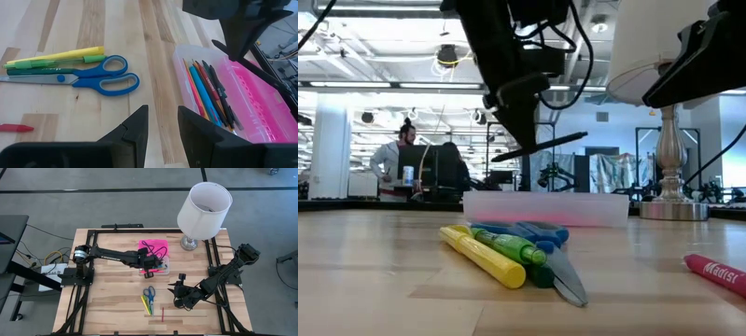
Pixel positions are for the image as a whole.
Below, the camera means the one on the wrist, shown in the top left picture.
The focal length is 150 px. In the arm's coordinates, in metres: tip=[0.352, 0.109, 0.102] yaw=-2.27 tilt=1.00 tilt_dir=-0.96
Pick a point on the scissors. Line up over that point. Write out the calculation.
Scissors: at (100, 79)
Where the gripper would land: (123, 145)
Gap right in the image ≈ -0.048 m
Gap up in the image ≈ 0.091 m
Image right, in the arm's axes = (cos(yaw), sin(yaw)) = (cos(-2.27), sin(-2.27)) = (-0.644, -0.765)
Image up, in the arm's axes = (-sin(yaw), cos(yaw)) = (0.765, -0.644)
Move = gap right × image right + gap up × image up = -0.048 × (-0.644, -0.765) + 0.091 × (0.765, -0.644) = (0.101, -0.022) m
Target = tip + move = (0.352, 0.109) + (0.101, -0.022) = (0.453, 0.087) m
Distance to move = √(0.101² + (-0.022)²) = 0.103 m
Already lined up (within 0.02 m)? 0.103 ≥ 0.02, so no
